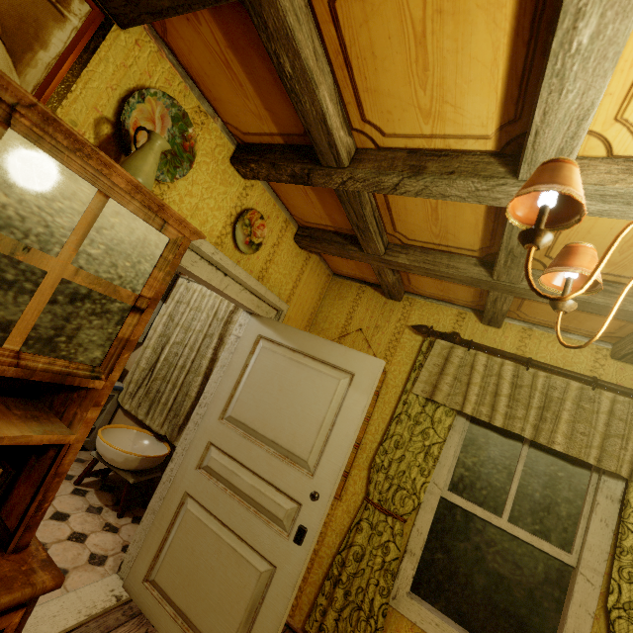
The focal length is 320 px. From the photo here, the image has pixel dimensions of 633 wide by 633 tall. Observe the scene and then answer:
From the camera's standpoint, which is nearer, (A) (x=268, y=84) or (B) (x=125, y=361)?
(B) (x=125, y=361)

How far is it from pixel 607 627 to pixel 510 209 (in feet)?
8.72

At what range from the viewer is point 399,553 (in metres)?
2.28

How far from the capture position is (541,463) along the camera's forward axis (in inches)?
90.3

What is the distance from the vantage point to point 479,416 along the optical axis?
2301 millimetres

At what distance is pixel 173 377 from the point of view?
3.60m

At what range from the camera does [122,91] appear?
131 centimetres

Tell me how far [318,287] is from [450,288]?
1237 mm

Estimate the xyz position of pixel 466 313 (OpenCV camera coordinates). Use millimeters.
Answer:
(1295, -30, 2736)

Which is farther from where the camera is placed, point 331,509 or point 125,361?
point 331,509

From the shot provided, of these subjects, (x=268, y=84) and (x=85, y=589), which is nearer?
(x=268, y=84)

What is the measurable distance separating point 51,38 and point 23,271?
0.88 m

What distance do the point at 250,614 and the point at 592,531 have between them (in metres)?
2.17

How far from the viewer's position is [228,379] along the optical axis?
240 cm

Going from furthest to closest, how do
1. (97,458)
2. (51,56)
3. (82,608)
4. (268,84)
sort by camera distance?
(97,458) > (82,608) > (268,84) > (51,56)

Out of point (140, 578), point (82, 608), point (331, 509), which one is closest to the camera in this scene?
point (82, 608)

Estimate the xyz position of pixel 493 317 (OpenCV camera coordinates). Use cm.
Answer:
(137, 1, 245)

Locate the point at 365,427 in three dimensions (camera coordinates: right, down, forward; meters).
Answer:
(0.42, 0.95, 2.71)

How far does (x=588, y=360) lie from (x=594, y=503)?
37.3 inches

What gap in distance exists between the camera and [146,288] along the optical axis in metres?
1.15

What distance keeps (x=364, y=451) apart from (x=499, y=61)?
258 cm

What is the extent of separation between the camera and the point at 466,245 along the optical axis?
1.90 m

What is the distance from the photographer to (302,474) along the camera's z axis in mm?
1964
